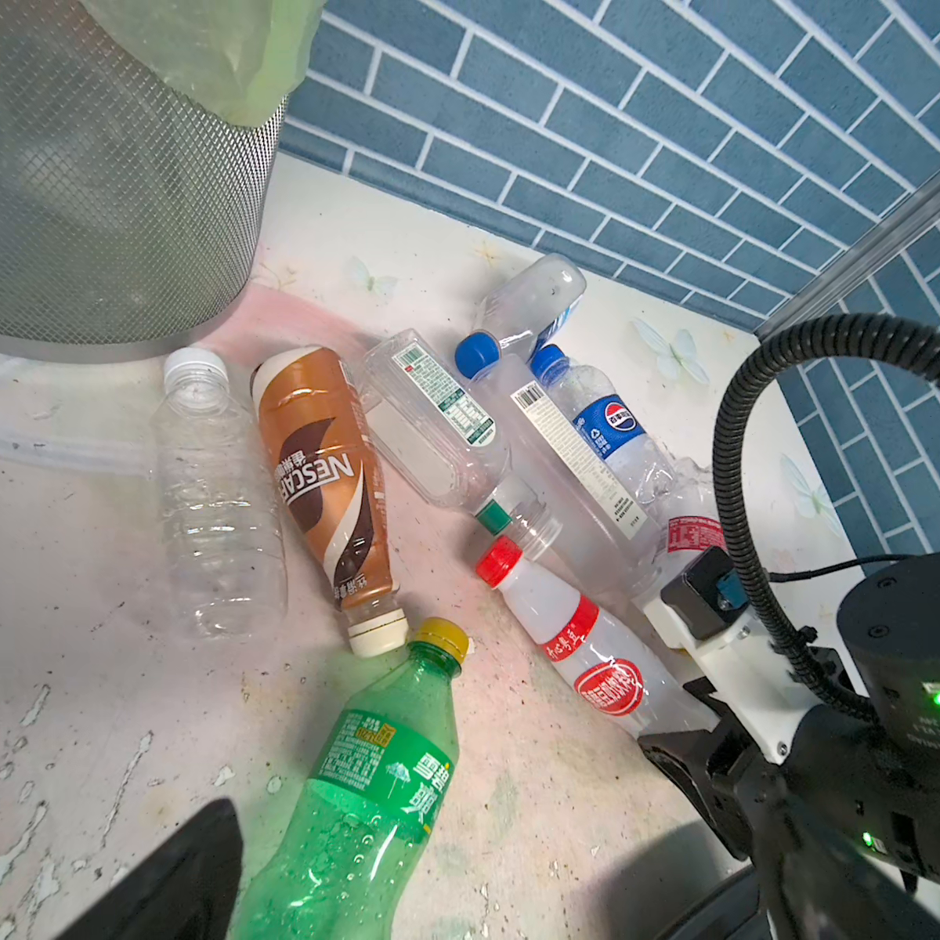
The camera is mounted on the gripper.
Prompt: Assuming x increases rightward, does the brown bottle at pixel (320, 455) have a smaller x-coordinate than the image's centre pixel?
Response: yes

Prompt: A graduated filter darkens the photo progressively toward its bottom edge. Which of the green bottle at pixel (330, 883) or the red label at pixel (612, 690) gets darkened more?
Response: the green bottle

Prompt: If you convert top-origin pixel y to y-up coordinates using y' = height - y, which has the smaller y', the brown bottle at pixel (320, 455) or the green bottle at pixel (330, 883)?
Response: the green bottle

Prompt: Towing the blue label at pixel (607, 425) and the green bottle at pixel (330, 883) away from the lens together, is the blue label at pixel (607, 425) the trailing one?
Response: no

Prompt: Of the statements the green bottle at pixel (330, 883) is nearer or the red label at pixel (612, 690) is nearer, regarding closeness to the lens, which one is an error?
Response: the red label is nearer

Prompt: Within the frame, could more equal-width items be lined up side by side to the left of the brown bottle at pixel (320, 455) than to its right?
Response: no

